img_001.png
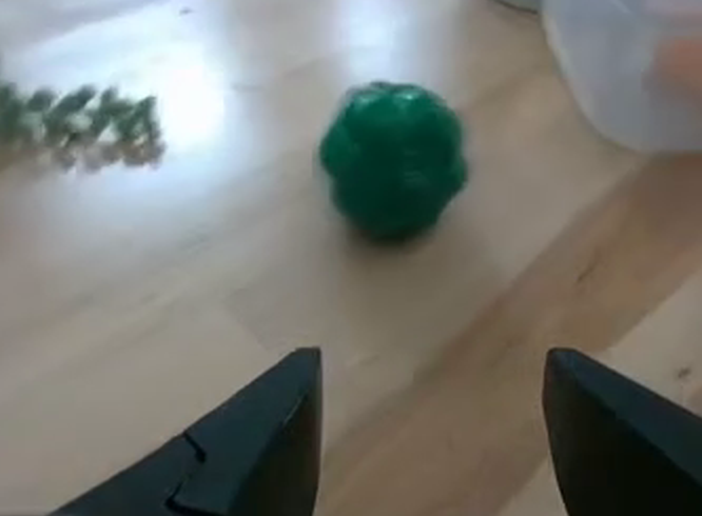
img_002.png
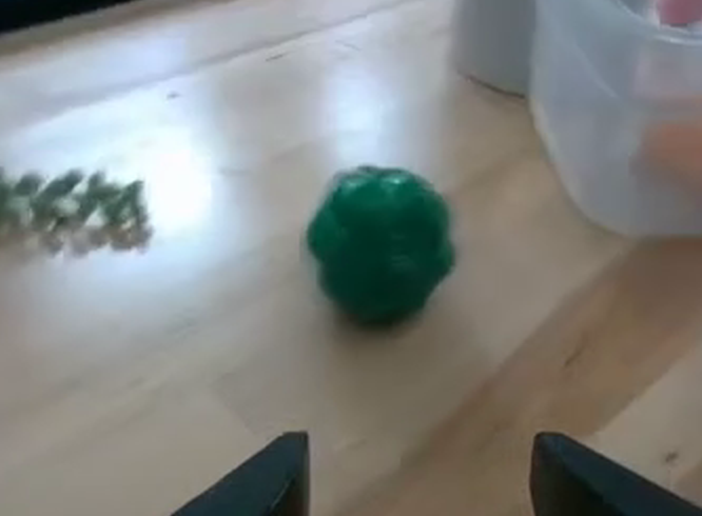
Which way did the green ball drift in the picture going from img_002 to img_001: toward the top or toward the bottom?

Toward the top

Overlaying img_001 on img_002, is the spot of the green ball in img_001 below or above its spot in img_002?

Above

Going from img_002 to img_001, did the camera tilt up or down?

Down

